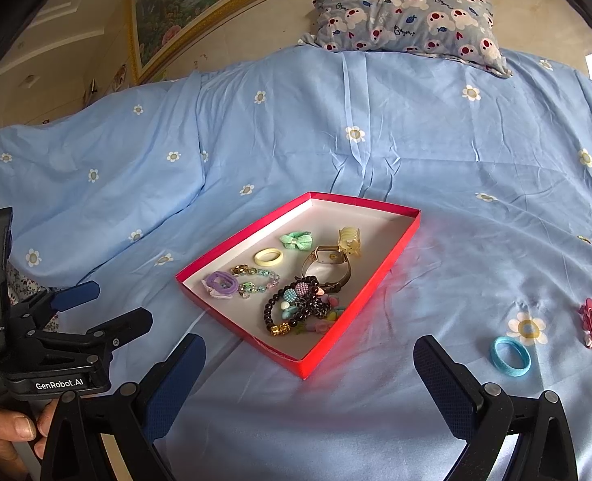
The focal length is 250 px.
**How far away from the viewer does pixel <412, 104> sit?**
~0.487 meters

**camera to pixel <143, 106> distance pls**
~0.742 meters

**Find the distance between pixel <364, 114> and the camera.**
~0.537 meters

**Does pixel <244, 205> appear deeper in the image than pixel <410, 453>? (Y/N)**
Y

